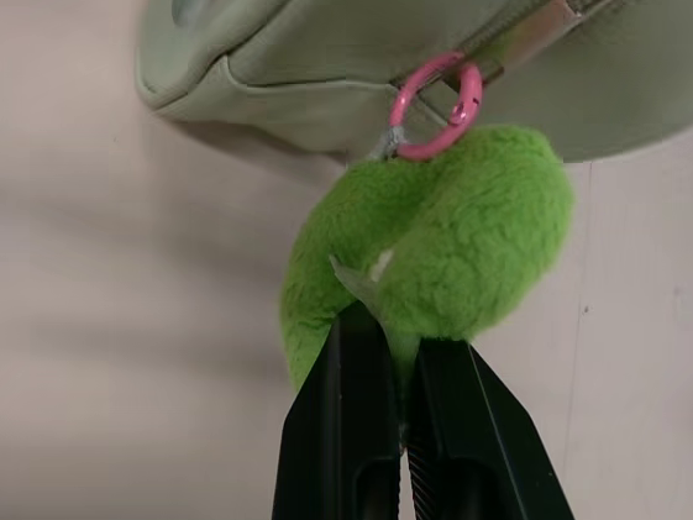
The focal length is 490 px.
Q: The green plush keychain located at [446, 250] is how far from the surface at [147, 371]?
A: 0.127 m.
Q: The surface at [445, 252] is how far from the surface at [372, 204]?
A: 0.027 m.
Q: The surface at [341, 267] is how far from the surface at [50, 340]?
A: 0.105 m.
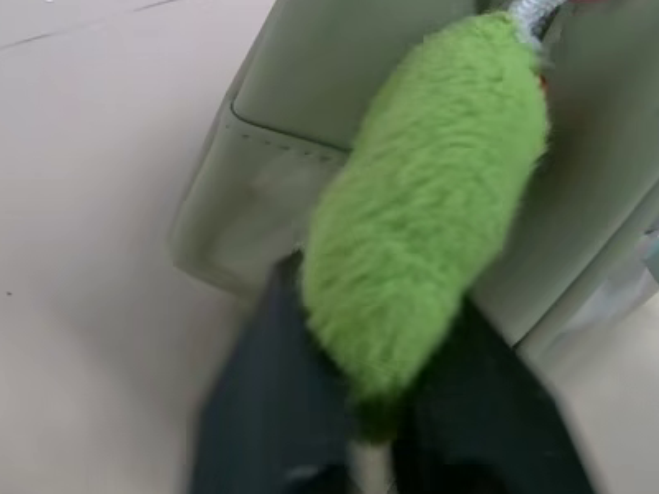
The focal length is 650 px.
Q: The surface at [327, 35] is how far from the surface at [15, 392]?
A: 0.119 m.
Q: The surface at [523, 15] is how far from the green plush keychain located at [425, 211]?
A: 0.039 m.
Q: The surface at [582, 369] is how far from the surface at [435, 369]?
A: 0.178 m.
